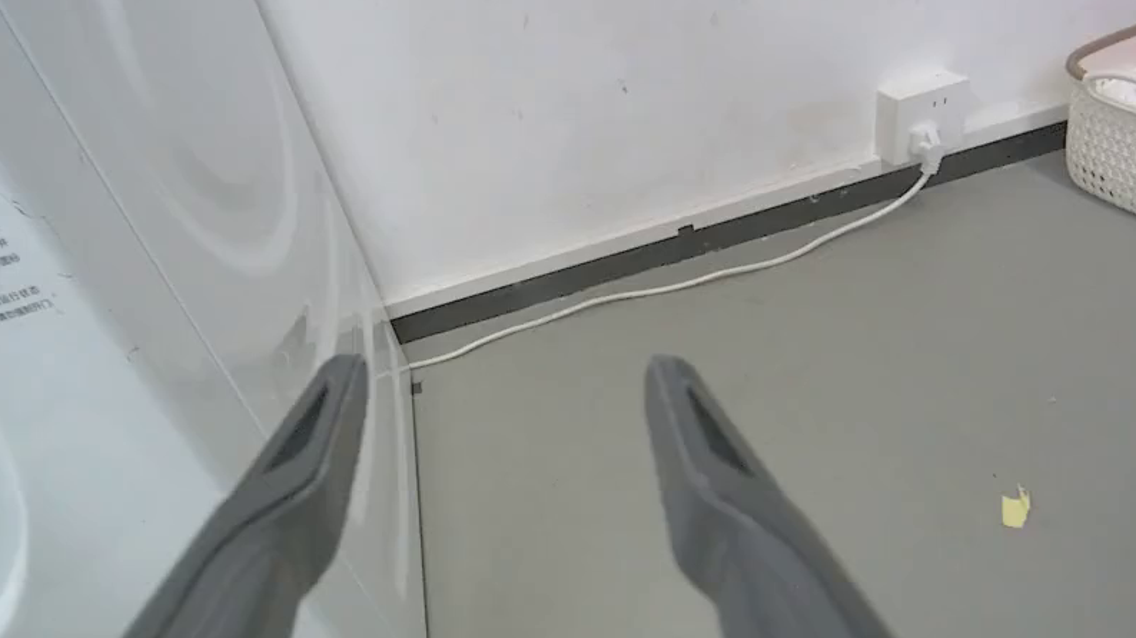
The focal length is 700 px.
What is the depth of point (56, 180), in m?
0.255
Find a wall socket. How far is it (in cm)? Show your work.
Pixel: (924, 96)
Endpoints: (876, 126), (970, 107)
Size in the image = sqrt((970 - 876)^2 + (126 - 107)^2) = 96 px
True size ≈ 11.2 cm
Depth = focal length * true size / size in the image = 700 * 11.2 / 96 = 81.7 cm
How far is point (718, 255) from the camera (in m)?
0.904
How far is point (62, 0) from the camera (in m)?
0.294
